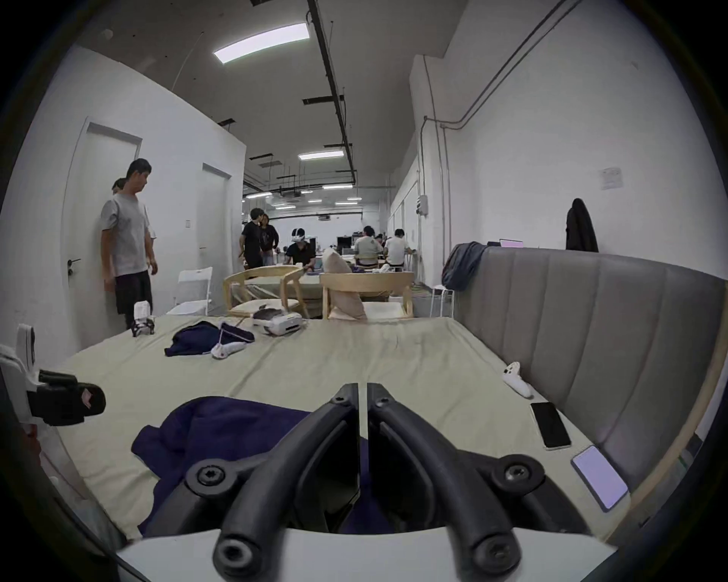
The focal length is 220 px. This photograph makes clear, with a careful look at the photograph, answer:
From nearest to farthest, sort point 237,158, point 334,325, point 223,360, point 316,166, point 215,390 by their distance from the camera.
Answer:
1. point 215,390
2. point 223,360
3. point 334,325
4. point 237,158
5. point 316,166

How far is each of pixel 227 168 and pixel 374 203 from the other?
16.762 feet

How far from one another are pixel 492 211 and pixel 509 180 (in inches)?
23.09

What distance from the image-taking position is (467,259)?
2.737ft

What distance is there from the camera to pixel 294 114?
15.524 feet

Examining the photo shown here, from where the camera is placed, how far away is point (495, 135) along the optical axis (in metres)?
2.089

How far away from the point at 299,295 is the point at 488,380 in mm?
1346

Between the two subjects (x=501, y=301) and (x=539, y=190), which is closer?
(x=501, y=301)

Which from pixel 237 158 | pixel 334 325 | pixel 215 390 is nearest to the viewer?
pixel 215 390

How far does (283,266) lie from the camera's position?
1.750 m

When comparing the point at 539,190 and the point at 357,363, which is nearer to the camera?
the point at 357,363

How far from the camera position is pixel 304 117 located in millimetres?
4894

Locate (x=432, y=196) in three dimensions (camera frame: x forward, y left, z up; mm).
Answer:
(3490, -1224, 1697)

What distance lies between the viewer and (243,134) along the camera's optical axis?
5.185 m

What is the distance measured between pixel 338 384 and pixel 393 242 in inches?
166.37

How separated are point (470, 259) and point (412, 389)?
58.0 cm

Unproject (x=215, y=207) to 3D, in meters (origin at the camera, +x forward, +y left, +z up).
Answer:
(2.808, 2.429, 1.381)

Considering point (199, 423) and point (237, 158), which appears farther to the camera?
point (237, 158)

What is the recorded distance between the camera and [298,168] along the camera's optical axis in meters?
7.068

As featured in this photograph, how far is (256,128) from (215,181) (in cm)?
425.3

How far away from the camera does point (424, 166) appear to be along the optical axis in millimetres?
3697

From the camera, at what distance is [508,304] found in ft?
1.950

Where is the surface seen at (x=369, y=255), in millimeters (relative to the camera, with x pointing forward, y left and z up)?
(4675, -115, 787)
